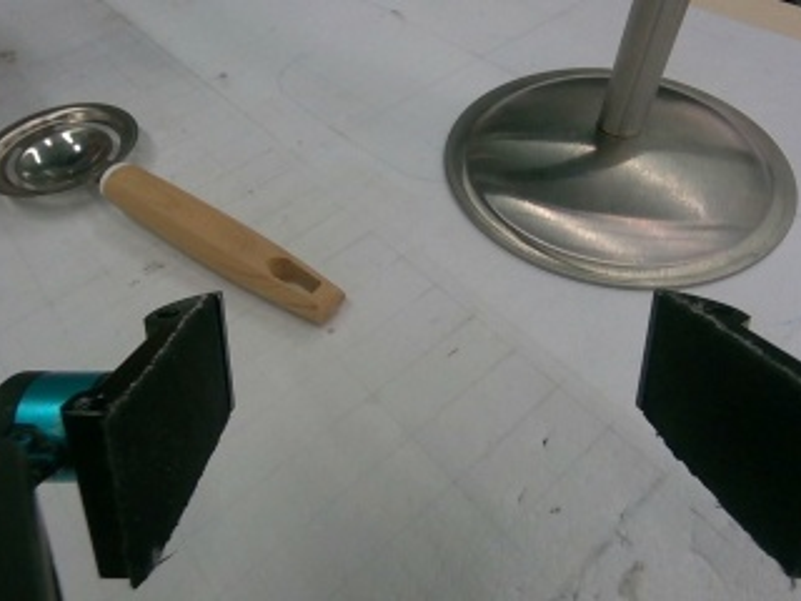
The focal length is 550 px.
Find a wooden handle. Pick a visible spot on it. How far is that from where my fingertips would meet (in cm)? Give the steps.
Where the fingertips would meet: pixel (420, 331), depth ~ 11.2 cm
Wooden handle: pixel (181, 219), depth ~ 21.3 cm
Forward = object depth - fingertip depth = 21.3 - 11.2 = 10.1 cm
Right of the fingertips ~ -8.5 cm
Down from the fingertips ~ -3.8 cm
Straight-line distance = sqrt(forward**2 + right**2 + down**2) = sqrt(10.1**2 + (-8.5)**2 + (-3.8)**2) = 13.7 cm
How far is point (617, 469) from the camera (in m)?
0.159
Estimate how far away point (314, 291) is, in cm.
19.2
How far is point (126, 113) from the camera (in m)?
0.278
